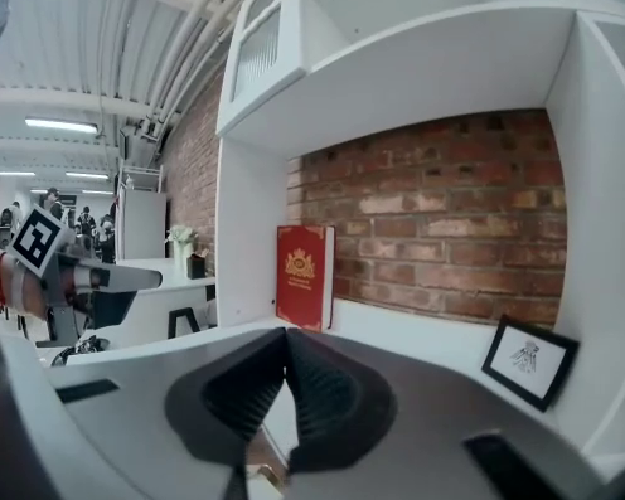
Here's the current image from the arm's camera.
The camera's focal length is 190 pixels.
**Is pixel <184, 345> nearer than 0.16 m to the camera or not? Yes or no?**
no

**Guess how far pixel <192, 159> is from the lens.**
139.4 cm

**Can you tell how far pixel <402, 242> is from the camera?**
46.2 cm

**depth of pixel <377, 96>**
27.7 cm

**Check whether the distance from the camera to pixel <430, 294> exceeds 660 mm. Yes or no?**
no

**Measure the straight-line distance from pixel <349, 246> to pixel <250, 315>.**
35.3 cm

